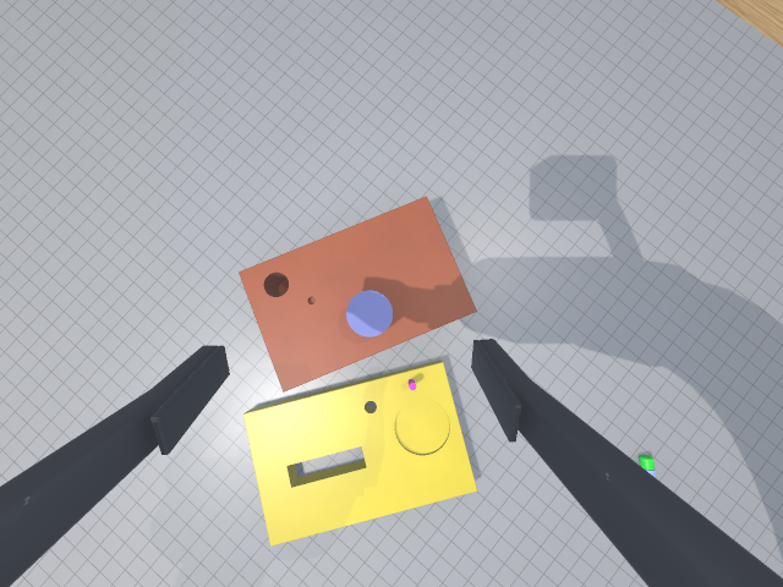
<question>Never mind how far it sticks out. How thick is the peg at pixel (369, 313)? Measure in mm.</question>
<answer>29</answer>
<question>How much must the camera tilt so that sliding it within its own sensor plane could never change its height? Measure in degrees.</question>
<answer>5</answer>
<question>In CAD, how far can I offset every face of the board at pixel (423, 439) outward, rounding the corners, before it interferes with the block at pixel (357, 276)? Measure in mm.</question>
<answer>11</answer>
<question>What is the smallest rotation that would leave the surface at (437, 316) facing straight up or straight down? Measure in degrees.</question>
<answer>0</answer>
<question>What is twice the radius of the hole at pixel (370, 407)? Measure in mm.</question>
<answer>10</answer>
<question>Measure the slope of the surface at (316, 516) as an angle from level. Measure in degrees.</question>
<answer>0</answer>
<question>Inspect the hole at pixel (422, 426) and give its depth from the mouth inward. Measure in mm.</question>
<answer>3</answer>
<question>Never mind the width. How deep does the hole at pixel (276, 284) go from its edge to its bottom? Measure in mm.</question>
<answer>31</answer>
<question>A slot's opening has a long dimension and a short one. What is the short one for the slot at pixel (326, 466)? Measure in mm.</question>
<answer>17</answer>
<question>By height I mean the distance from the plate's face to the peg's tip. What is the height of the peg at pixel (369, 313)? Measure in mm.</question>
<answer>33</answer>
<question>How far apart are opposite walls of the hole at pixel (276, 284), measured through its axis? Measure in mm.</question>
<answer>19</answer>
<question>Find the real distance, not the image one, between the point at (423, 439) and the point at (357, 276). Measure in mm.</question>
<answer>138</answer>
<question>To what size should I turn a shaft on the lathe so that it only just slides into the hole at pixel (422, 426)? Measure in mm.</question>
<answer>44</answer>
